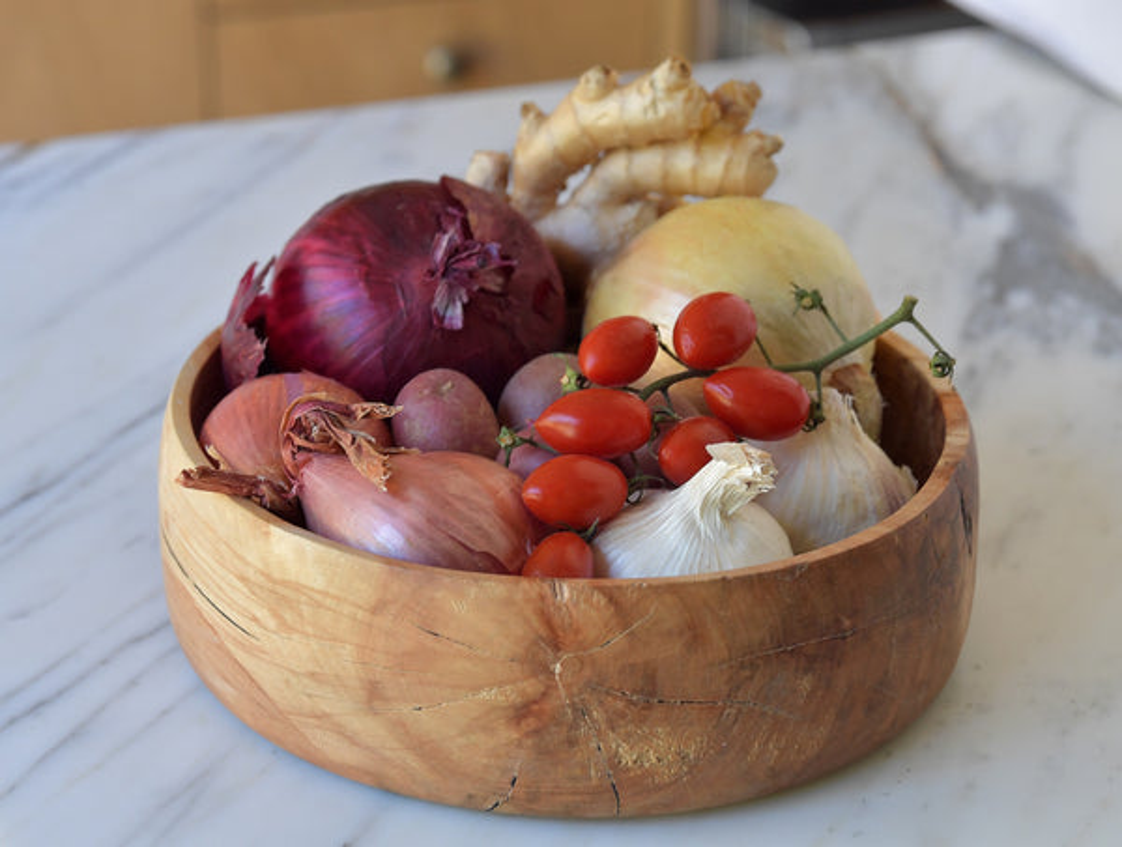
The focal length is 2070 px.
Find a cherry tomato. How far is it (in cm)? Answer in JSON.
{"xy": [595, 423], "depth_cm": 59.3}
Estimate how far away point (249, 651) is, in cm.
59.7
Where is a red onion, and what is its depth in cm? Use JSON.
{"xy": [406, 290], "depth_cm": 66.6}
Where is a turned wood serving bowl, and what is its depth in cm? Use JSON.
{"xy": [580, 642], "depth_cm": 55.5}
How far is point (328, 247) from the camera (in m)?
0.678
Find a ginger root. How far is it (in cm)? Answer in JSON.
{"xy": [627, 159], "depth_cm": 73.6}
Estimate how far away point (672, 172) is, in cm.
73.4
